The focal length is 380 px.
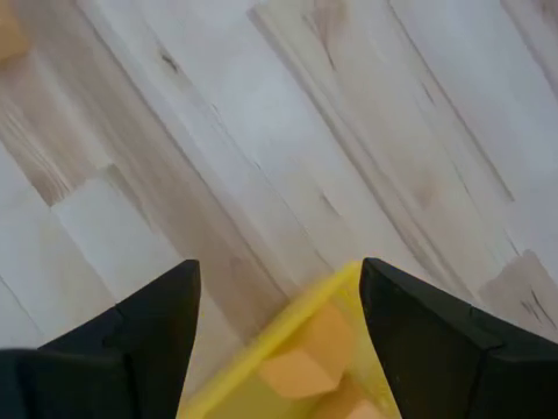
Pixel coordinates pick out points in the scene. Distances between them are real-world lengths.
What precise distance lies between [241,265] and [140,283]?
0.058 metres

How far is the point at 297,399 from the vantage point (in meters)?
0.214

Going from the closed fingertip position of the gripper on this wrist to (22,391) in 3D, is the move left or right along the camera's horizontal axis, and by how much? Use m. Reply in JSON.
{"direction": "left", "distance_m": 0.026}

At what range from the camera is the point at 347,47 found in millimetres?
224

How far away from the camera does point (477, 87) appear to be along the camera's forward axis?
0.236 meters

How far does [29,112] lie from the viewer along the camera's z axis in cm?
19.7

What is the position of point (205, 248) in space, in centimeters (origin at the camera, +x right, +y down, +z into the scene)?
(-4.2, 2.2, 21.0)

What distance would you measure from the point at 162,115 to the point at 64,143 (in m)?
0.056

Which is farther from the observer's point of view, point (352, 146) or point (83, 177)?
point (352, 146)

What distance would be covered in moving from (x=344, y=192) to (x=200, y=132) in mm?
90

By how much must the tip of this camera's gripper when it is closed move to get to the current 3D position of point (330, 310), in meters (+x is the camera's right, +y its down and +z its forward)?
(0.026, 0.035, 0.097)

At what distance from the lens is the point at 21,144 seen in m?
0.196

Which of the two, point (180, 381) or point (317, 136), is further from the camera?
point (317, 136)

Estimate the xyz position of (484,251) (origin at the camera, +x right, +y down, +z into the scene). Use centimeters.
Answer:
(12.3, 2.6, 23.5)

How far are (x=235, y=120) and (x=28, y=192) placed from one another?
12.2 centimetres

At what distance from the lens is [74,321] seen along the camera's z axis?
0.652 feet

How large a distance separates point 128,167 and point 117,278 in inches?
2.48

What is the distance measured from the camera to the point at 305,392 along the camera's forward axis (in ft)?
0.660

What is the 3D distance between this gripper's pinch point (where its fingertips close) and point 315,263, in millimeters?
112

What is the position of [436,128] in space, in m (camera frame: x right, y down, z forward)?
(0.093, -0.048, 0.231)

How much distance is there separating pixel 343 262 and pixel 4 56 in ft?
0.715

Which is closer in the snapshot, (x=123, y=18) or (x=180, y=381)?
(x=180, y=381)

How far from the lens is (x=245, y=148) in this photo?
214 mm

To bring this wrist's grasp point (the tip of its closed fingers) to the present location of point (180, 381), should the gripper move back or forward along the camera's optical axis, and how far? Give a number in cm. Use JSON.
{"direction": "back", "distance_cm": 2.6}

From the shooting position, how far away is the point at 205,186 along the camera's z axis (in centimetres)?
21.1
